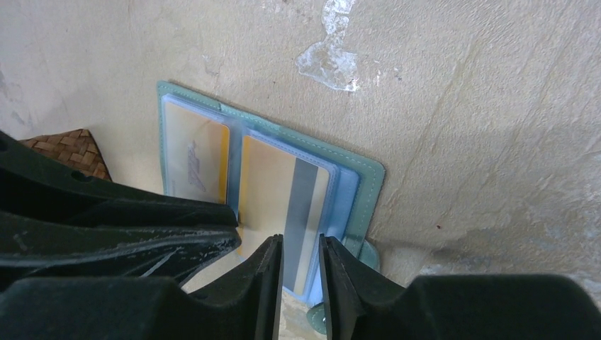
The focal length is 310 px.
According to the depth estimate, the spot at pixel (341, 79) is 0.138 m from the camera.
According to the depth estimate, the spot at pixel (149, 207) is 0.157 m from the camera.
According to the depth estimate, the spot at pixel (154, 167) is 0.250 m from the camera.
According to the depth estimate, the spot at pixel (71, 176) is 0.145 m from the camera.
